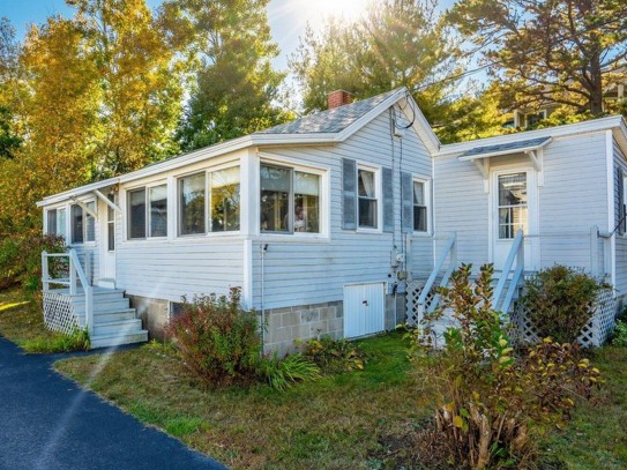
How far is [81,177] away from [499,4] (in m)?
17.4

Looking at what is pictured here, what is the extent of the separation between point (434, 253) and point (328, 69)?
39.8ft

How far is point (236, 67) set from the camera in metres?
21.8

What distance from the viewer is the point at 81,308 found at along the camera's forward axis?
9.40 m

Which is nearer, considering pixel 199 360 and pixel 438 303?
pixel 199 360

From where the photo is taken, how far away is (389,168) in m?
10.5

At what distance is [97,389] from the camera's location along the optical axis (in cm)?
630

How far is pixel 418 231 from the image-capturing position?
37.7ft

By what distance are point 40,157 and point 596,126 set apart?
16560 millimetres

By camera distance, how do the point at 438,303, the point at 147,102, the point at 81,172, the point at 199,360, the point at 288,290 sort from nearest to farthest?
the point at 199,360 → the point at 288,290 → the point at 438,303 → the point at 81,172 → the point at 147,102

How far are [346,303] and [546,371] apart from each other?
5.40 metres

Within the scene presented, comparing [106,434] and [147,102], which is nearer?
[106,434]

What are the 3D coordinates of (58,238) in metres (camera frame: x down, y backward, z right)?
(0.10, -12.60, -7.63)

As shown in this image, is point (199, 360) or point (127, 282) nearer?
point (199, 360)

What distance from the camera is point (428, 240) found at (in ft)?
38.5

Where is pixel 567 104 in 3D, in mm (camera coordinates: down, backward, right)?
(-5412, -20464, 10374)

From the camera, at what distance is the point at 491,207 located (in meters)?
11.0

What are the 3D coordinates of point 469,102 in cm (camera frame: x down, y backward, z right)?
(-553, -1999, 635)

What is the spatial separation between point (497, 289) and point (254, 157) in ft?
16.5

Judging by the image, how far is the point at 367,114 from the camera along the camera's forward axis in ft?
31.6

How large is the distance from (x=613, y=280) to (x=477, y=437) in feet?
23.4

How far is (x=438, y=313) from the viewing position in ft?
14.6

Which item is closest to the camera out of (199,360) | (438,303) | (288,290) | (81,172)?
(199,360)
